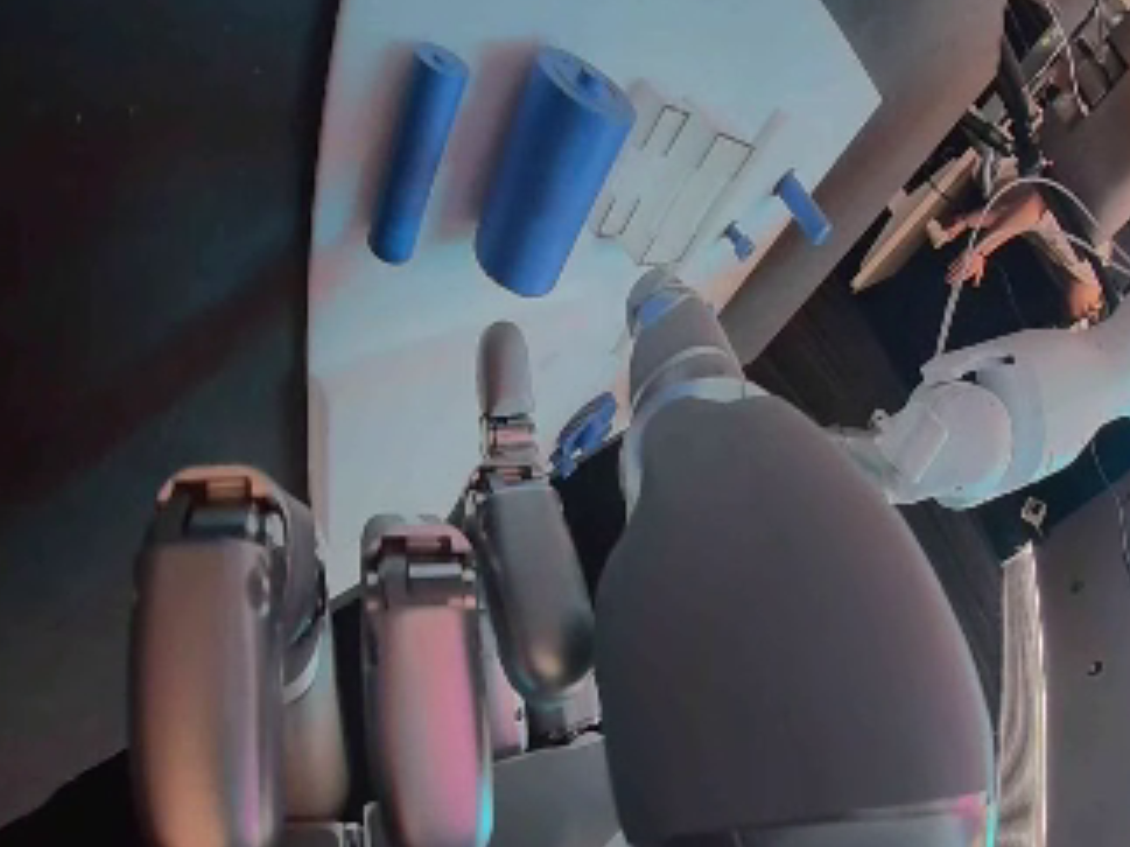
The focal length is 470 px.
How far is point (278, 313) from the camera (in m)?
0.12
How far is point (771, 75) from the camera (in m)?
0.19
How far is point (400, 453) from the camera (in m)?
0.23
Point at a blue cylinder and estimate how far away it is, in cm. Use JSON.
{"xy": [439, 82], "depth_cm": 9.5}
